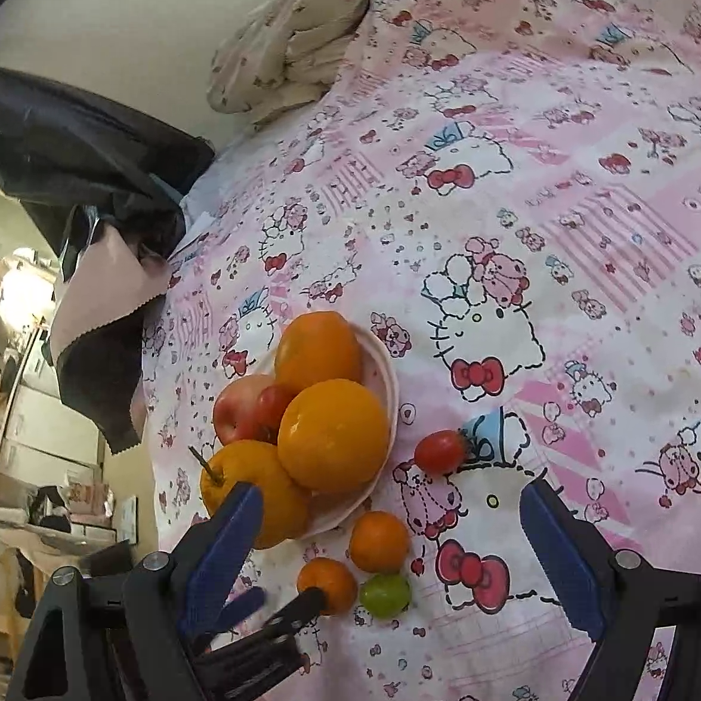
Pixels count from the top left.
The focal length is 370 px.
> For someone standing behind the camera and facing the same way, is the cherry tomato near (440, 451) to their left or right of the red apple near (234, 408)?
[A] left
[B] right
B
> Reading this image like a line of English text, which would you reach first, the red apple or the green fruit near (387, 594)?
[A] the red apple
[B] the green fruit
A
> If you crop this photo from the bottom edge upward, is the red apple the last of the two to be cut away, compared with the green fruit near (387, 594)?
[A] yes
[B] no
A
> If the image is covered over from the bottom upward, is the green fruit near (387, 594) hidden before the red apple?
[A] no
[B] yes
B
